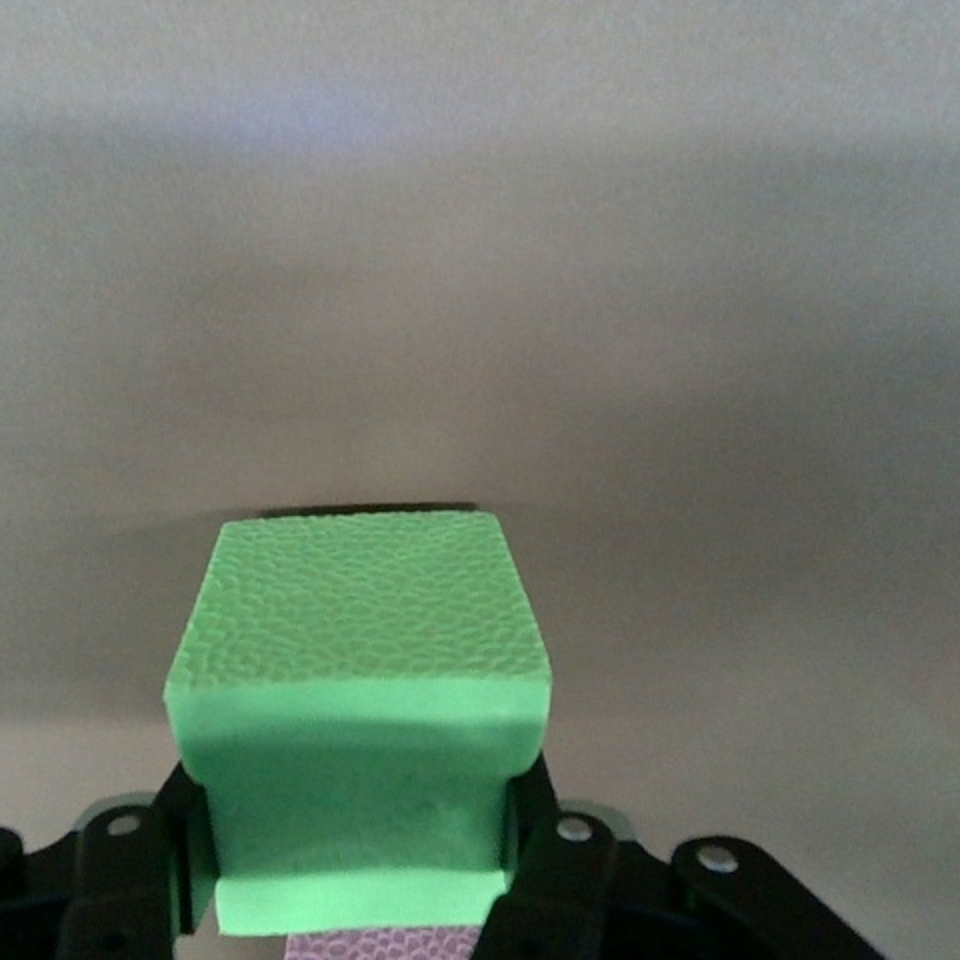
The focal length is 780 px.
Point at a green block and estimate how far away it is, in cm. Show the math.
Pixel: (357, 695)
Opposite edges: (174, 731), (546, 710)
Size in the image = sqrt((546 - 174)**2 + (731 - 710)**2) = 373 px
Real size ~ 5.9 cm
Distance from the camera = focal length * real size / size in the image = 780 * 5.9 / 373 = 12.3 cm
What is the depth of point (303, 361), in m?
0.16
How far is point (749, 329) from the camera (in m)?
0.16
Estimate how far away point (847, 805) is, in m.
0.24
